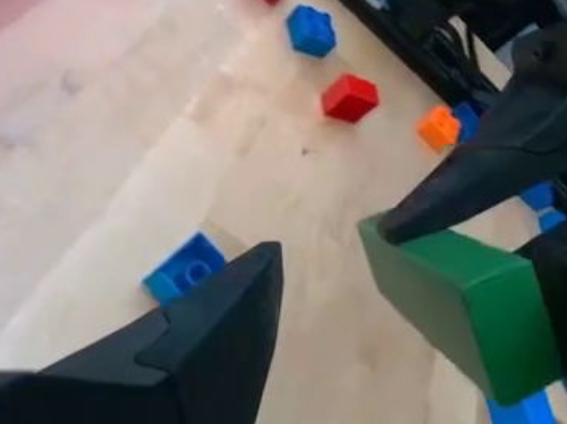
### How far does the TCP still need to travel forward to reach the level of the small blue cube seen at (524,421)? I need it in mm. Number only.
184

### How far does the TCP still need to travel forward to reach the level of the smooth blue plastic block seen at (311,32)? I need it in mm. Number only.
326

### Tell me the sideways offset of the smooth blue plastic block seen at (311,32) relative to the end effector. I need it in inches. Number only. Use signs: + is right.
-1.8

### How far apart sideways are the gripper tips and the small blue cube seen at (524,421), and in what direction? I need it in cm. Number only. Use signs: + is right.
10.6

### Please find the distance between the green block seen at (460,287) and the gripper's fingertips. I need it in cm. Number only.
1.9

